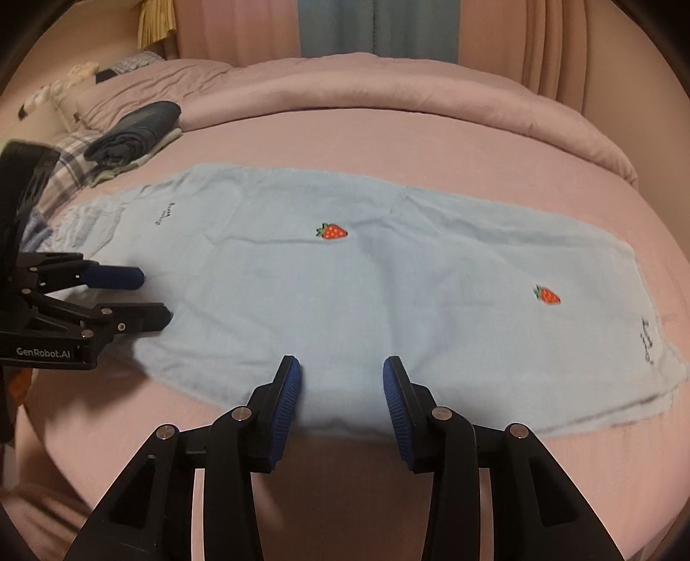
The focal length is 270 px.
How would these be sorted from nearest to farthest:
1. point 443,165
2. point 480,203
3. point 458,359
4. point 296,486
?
point 296,486, point 458,359, point 480,203, point 443,165

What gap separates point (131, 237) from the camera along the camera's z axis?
0.20 metres

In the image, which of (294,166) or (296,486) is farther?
(294,166)

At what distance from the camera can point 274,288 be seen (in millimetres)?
148

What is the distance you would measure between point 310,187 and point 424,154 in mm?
159

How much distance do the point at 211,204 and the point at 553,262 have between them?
0.28 meters

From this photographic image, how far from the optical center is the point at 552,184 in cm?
23.9

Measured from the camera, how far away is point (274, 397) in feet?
0.28

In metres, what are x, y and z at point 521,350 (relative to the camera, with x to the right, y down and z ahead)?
(0.094, 0.029, 0.115)

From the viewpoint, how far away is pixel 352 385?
11.3cm

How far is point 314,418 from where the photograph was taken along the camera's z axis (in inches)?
4.16

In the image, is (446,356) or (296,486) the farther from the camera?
(446,356)

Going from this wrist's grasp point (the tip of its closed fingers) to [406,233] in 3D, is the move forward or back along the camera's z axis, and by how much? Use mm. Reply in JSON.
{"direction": "forward", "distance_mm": 39}

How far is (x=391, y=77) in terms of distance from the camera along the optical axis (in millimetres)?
391

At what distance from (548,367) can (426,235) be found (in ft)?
0.37

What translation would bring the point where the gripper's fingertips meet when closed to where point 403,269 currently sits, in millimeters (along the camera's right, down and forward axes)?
(33, -51, 22)

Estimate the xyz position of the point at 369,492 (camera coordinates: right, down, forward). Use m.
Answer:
(0.010, 0.079, 0.084)

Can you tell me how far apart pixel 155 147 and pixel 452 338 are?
0.65 metres

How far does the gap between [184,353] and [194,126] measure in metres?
0.63

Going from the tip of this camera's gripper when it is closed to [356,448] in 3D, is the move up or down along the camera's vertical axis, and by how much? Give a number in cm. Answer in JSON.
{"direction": "down", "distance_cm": 2.7}

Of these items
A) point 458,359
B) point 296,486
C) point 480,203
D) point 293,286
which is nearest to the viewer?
point 296,486

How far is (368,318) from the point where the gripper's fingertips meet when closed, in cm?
2.7

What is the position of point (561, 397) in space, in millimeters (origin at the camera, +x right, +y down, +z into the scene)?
(113, 53, 95)

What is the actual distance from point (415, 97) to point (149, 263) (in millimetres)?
505

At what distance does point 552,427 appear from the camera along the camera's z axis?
88mm

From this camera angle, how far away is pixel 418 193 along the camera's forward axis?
19.6cm

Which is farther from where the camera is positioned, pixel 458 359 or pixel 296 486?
pixel 458 359
